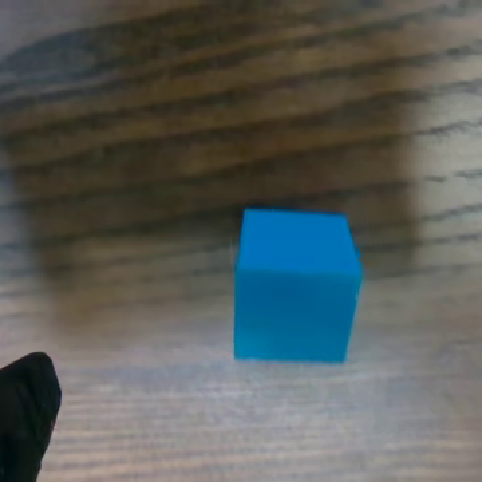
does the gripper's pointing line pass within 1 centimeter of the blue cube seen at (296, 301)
no
